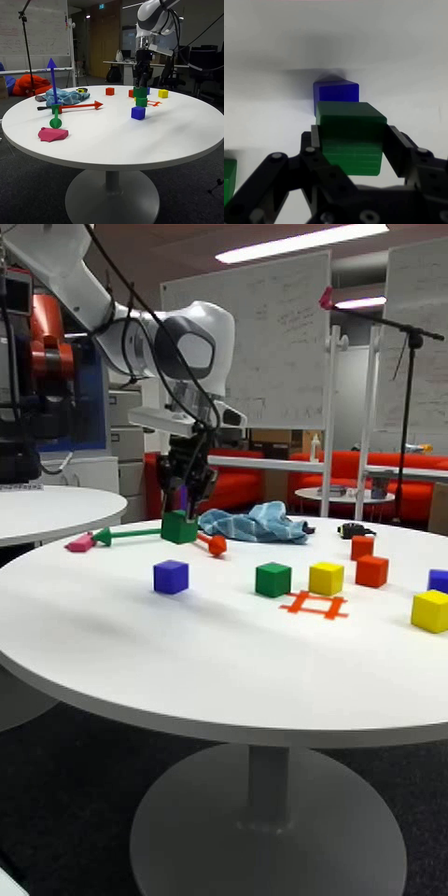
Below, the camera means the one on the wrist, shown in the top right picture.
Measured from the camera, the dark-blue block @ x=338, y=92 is 0.264 metres away.
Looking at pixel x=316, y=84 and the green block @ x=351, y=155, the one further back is pixel x=316, y=84.
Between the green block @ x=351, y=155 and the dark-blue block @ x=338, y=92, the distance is 0.106 metres.
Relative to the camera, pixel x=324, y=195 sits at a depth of 0.091 metres.
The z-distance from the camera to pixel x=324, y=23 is 0.291 metres.
